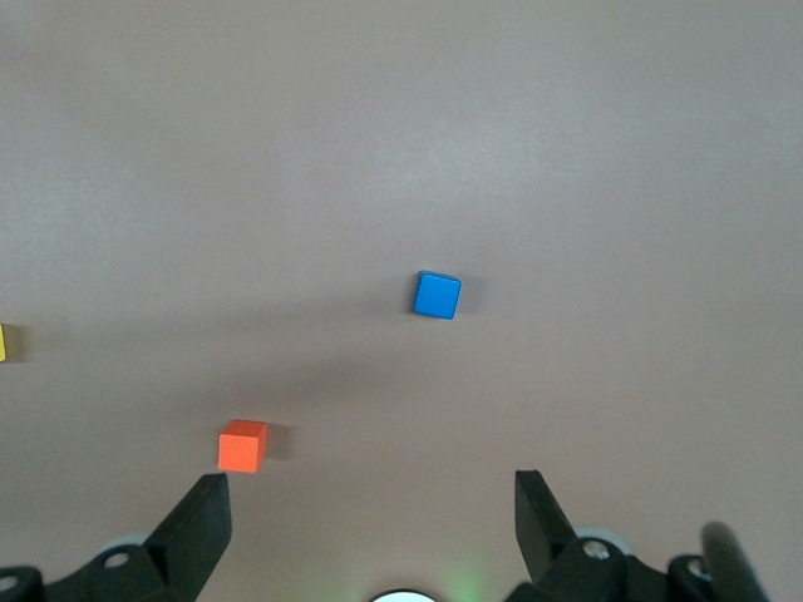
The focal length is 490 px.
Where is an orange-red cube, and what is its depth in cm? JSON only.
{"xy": [242, 445], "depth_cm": 62.4}
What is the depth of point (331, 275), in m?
0.641
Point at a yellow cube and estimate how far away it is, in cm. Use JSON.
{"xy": [0, 346], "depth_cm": 63.8}
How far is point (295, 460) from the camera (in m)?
0.683
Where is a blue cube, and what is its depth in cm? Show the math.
Pixel: (437, 295)
Opposite edges: (416, 291), (458, 300)
Size in pixels = sqrt((458 - 416)^2 + (300 - 291)^2) = 43 px
Real size ≈ 5.3 cm
Distance = focal length * real size / size in pixels = 490 * 5.3 / 43 = 60.4 cm
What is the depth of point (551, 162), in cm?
62.2
